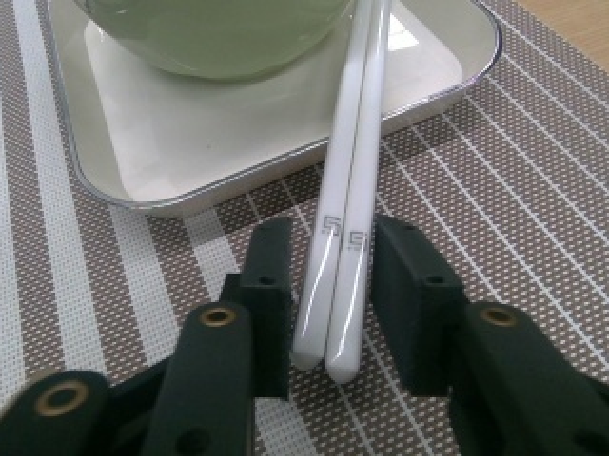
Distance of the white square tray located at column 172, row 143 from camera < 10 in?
Yes.

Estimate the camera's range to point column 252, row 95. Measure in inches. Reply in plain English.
In this image, the depth of point column 252, row 95 is roughly 6.3 in.

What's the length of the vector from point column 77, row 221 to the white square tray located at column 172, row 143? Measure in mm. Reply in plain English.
Measured point to point, point column 77, row 221 and the white square tray located at column 172, row 143 are 43 mm apart.

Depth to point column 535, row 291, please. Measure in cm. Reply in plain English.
The distance from the camera to point column 535, row 291 is 11.9 cm.

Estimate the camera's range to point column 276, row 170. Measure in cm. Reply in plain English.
The estimated depth of point column 276, row 170 from the camera is 12.9 cm.

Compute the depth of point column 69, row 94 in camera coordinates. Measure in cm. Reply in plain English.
The distance from the camera to point column 69, row 94 is 14.7 cm.

